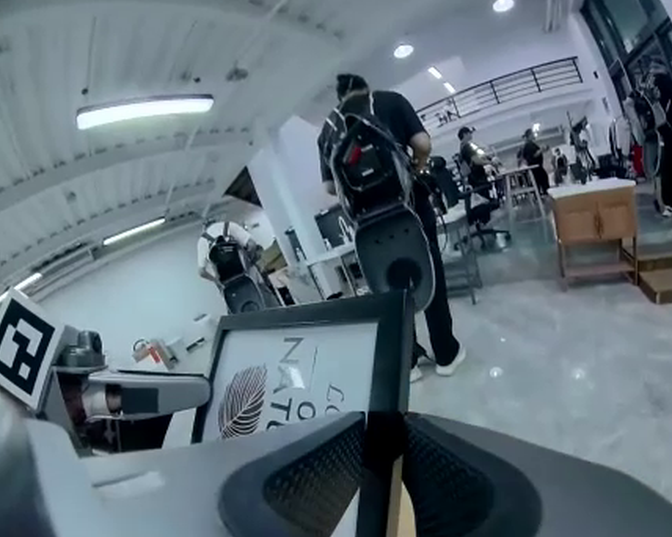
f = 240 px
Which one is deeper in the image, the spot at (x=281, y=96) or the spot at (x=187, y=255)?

The spot at (x=187, y=255).

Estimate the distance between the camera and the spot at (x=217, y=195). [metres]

4.91 m.

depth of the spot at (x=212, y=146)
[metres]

3.16 m.

